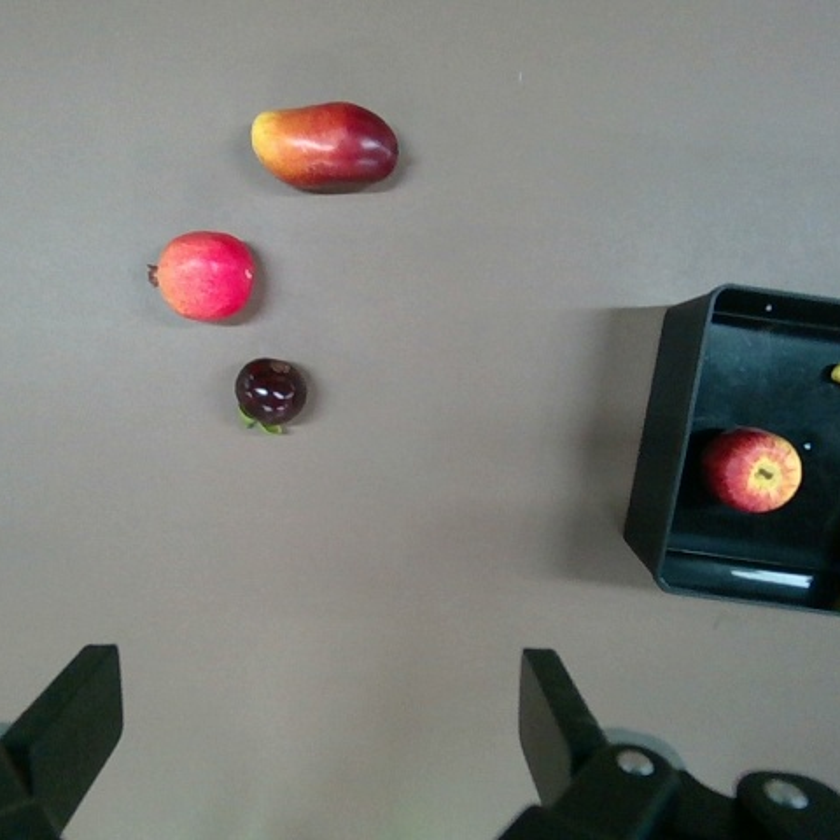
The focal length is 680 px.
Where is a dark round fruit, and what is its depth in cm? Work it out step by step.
Location: (270, 384)
Edges: (237, 392), (307, 392)
Apparent span = 307 - 237 = 70 px
Real span ≈ 5.9 cm
Distance = focal length × real span / apparent span = 680 × 5.9 / 70 = 57.3 cm
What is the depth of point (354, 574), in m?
0.642
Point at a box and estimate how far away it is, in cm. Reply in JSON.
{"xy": [748, 357], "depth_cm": 60.5}
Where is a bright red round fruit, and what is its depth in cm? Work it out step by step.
Location: (203, 275)
Edges: (172, 240), (240, 308)
Apparent span = √((240 - 172)² + (308 - 240)²) = 96 px
Real span ≈ 7.6 cm
Distance = focal length × real span / apparent span = 680 × 7.6 / 96 = 53.8 cm
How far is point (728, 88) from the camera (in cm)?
57.7
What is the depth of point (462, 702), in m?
0.656
